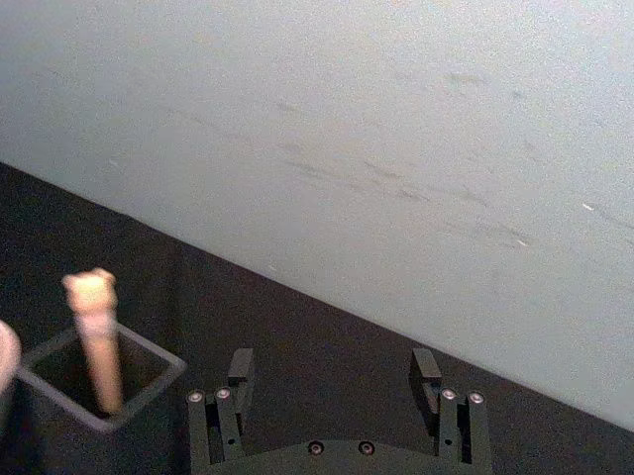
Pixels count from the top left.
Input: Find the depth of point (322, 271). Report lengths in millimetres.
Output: 492 millimetres
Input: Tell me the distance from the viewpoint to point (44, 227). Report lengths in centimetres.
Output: 53.2 centimetres
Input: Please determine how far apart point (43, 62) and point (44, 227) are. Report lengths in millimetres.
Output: 250 millimetres
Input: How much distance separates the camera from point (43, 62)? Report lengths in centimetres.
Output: 57.2 centimetres
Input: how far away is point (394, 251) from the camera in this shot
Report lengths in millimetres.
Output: 443 millimetres
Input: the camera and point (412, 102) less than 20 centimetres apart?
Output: No
